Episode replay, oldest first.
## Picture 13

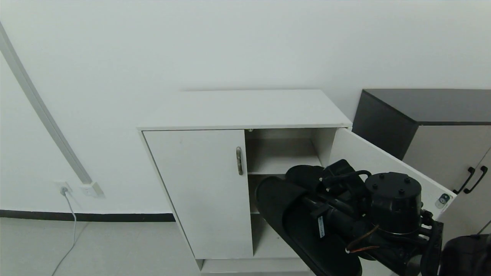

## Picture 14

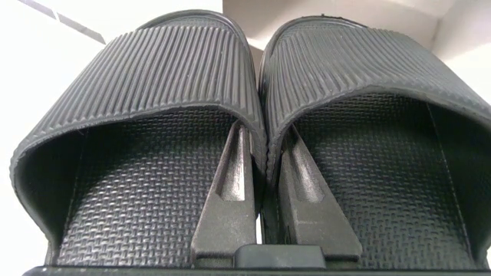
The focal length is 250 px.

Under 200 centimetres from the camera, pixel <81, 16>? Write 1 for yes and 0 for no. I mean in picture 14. 1
